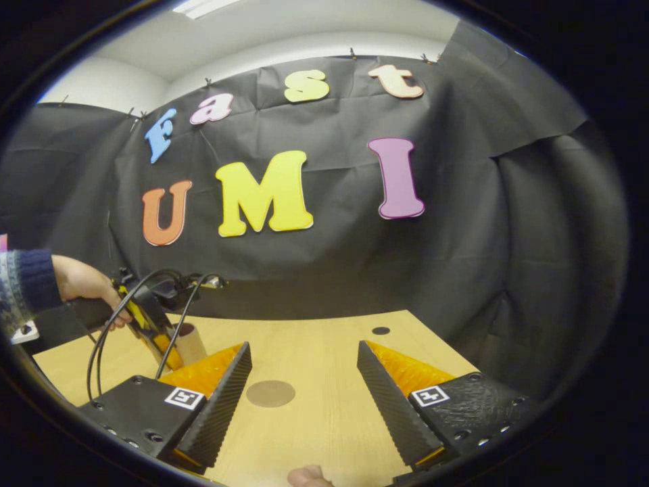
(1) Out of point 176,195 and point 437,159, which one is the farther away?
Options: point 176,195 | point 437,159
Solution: point 176,195
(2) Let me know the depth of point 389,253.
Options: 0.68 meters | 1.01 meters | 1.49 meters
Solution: 0.68 meters
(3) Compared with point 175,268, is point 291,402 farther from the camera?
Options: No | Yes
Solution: No
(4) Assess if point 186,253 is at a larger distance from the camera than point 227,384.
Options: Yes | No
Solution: Yes
